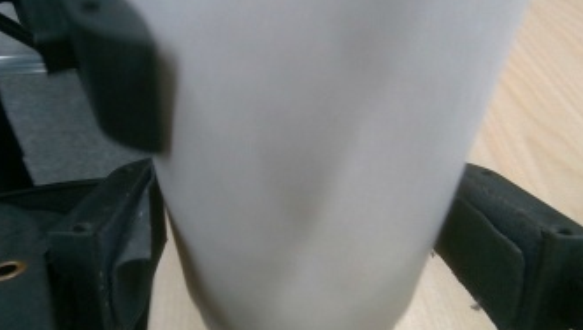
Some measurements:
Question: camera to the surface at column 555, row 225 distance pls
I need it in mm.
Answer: about 71 mm

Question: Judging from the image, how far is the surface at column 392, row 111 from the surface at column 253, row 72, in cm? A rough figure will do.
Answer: about 2 cm

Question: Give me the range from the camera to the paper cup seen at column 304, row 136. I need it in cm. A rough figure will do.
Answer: about 7 cm

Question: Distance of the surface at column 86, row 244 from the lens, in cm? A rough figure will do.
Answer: about 6 cm

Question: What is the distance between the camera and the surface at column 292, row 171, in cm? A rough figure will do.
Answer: about 7 cm

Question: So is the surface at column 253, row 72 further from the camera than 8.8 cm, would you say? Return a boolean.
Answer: false

